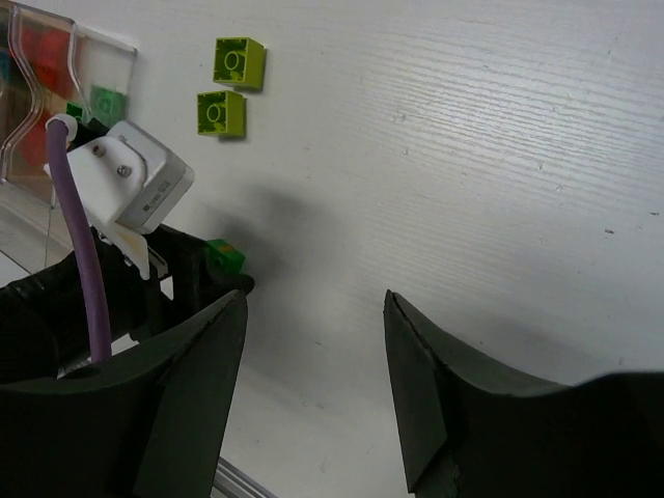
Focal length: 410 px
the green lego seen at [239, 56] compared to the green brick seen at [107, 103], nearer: The green lego
